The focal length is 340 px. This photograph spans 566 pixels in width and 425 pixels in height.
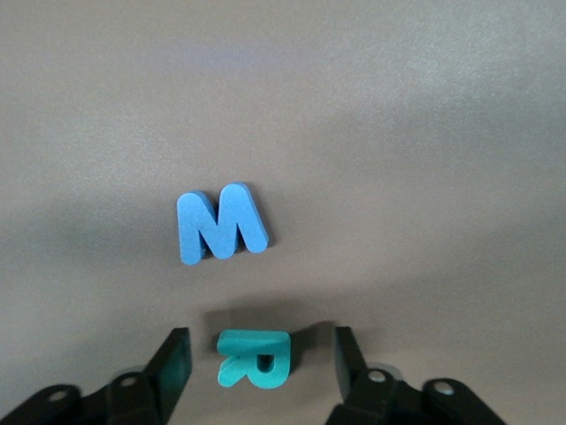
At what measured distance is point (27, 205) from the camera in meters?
0.158

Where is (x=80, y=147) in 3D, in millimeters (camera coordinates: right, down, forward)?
(-91, -30, 152)

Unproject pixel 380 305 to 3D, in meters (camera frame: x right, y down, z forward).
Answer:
(0.044, 0.043, 0.159)

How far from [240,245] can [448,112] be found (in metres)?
0.107

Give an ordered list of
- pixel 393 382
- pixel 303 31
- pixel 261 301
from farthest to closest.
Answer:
pixel 261 301
pixel 303 31
pixel 393 382

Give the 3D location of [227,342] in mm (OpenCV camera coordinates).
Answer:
(-27, 60, 159)

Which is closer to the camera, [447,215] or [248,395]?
[447,215]

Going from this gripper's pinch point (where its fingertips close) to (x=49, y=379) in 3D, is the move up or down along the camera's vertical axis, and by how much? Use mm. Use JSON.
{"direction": "down", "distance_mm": 25}

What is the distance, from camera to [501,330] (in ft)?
0.518

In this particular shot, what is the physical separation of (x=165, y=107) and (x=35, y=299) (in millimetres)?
115

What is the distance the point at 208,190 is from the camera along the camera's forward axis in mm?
153

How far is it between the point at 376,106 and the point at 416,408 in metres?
0.111

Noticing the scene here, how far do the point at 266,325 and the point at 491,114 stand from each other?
0.136m

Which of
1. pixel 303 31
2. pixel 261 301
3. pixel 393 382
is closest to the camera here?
pixel 393 382

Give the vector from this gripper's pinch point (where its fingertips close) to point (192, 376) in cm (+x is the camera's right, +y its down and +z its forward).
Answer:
(-3.6, 2.2, 0.7)

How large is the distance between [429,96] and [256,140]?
74 millimetres

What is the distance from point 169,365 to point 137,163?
86 millimetres

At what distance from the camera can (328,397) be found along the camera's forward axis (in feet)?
0.553

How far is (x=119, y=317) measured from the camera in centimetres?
16.6

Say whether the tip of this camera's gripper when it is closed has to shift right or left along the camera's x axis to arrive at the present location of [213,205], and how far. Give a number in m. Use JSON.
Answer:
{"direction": "left", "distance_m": 0.021}

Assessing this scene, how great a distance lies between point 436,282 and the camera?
15.6 cm

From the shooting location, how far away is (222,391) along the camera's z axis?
17.1 cm

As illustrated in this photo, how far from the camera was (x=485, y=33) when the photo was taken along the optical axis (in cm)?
13.6

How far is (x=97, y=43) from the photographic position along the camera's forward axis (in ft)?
0.471

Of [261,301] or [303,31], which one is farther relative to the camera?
[261,301]

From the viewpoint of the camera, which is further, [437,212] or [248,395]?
[248,395]

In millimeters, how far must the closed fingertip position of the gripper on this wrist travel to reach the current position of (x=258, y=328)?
5
